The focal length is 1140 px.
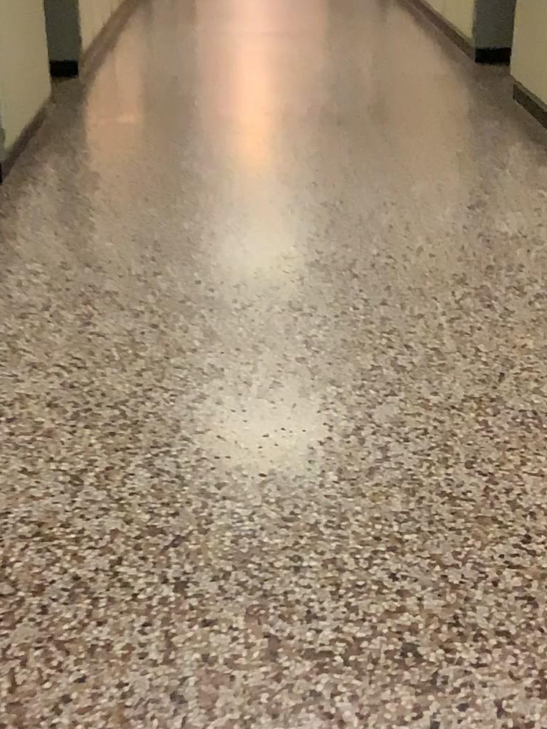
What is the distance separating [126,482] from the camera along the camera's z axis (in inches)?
105

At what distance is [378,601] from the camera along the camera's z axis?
88.7 inches

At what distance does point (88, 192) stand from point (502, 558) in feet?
9.50

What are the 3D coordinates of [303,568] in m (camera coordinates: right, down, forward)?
(0.06, 0.42, 2.35)

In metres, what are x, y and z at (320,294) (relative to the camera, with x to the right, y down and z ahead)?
(0.15, -0.23, 3.73)

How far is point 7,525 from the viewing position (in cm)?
247

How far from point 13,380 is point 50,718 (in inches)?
54.8

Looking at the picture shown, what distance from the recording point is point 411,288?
3.77 meters

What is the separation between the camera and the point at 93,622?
218cm

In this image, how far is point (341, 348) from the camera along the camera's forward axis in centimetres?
335

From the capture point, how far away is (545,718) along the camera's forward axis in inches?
76.6

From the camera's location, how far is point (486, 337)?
3.42 meters

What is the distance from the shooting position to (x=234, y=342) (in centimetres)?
339

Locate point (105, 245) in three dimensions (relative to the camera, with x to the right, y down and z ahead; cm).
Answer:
(-62, -43, 416)
